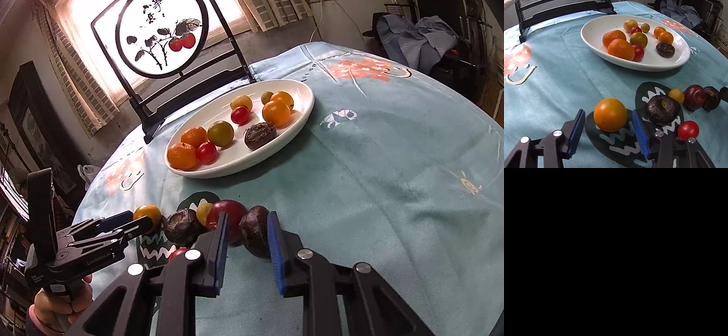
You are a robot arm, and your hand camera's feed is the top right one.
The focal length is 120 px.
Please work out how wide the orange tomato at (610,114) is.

3.8 centimeters

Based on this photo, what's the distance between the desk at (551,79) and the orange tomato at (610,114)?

12.3 centimeters

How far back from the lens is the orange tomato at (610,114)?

11.7 centimeters

